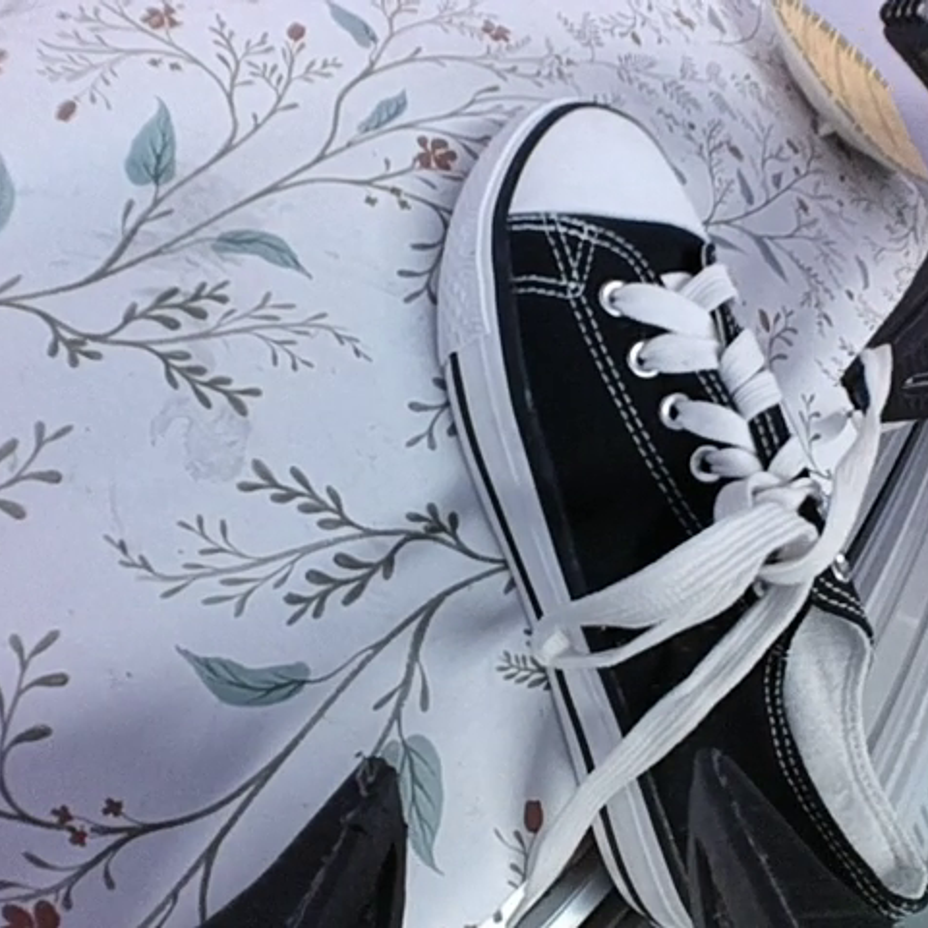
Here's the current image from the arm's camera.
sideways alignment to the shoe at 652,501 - Right by 26 millimeters
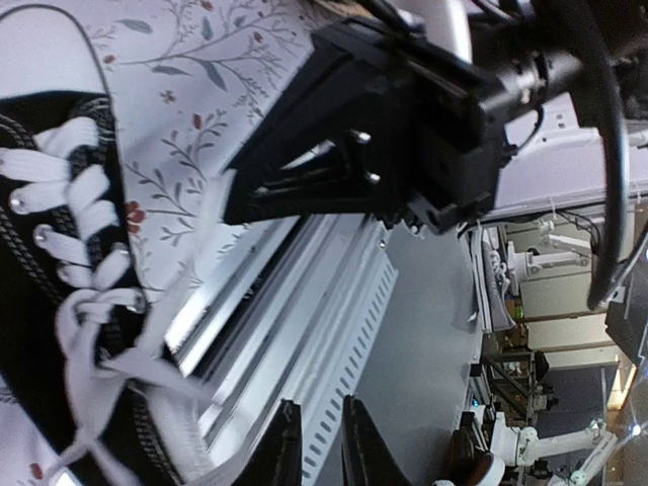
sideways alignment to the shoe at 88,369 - Left by 76 millimeters
